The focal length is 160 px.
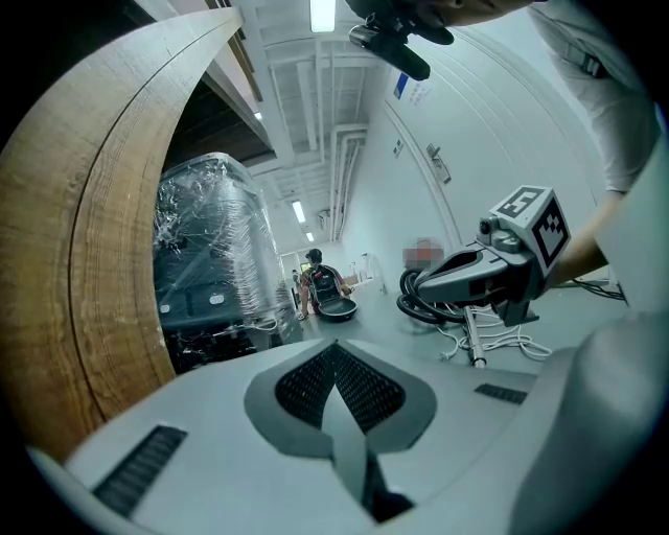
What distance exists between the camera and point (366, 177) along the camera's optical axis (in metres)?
2.482

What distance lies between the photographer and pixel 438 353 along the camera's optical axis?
476 millimetres

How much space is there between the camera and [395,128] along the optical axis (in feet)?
4.118

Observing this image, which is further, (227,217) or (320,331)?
(320,331)

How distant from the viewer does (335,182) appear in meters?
3.051

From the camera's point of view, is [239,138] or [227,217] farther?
[239,138]

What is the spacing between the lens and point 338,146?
2.116m

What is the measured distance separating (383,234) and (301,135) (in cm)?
209.4

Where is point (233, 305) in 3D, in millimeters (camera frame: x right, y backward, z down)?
(-355, -491, 147)

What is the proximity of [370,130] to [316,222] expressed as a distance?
3.262 meters

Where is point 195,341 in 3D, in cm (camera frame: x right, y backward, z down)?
(-50.4, -43.0, 28.2)

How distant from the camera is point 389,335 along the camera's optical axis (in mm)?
782

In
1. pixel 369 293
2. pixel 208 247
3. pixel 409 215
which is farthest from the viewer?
pixel 369 293

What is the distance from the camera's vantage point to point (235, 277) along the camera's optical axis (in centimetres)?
51.3

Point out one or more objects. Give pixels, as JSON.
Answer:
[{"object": "wand", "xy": [474, 341]}]

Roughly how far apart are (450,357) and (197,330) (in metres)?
0.894

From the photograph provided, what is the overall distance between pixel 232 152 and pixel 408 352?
2616 millimetres

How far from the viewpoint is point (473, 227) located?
87.0 cm
